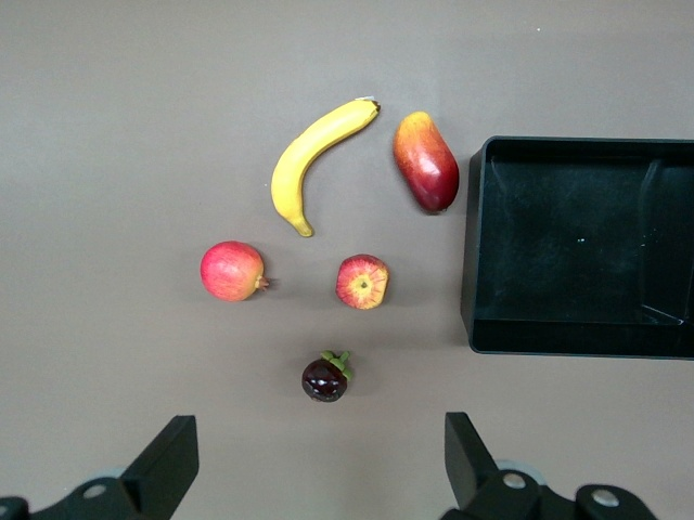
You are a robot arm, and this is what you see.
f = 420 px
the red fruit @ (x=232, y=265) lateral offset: Left by 0.133 metres.
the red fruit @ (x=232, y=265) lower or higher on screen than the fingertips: Higher.
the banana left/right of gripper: Right.
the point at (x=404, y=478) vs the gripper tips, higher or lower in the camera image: Lower.
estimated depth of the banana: 0.505 metres.
